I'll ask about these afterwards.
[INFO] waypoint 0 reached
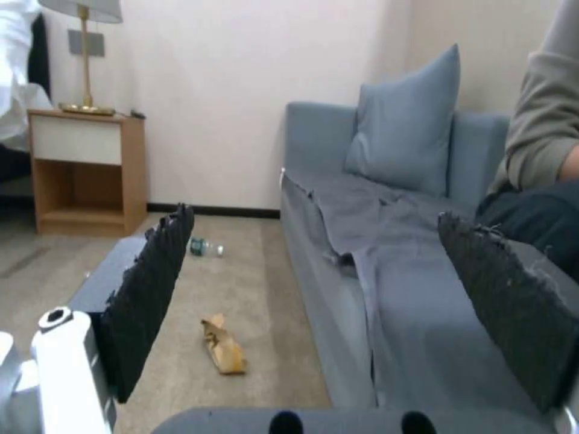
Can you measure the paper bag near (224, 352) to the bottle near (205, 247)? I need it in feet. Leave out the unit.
2.1
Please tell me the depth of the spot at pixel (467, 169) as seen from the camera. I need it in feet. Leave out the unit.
3.9
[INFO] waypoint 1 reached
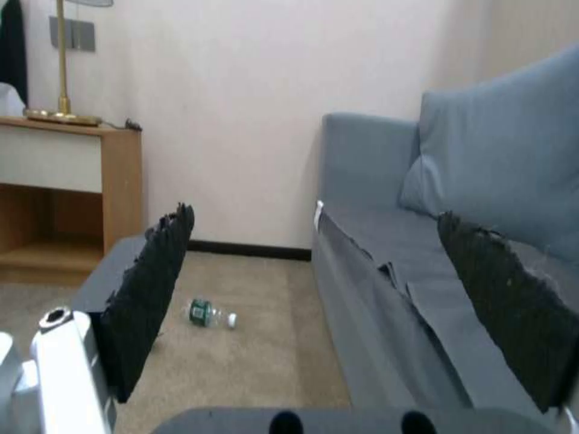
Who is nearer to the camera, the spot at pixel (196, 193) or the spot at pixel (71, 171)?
spot at pixel (71, 171)
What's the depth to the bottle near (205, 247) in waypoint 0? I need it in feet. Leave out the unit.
4.6
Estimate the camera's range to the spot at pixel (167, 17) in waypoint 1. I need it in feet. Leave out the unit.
4.3
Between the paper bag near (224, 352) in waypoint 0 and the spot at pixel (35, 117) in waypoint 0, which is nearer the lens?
paper bag near (224, 352) in waypoint 0
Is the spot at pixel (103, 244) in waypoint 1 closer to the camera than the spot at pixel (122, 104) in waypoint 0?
Yes
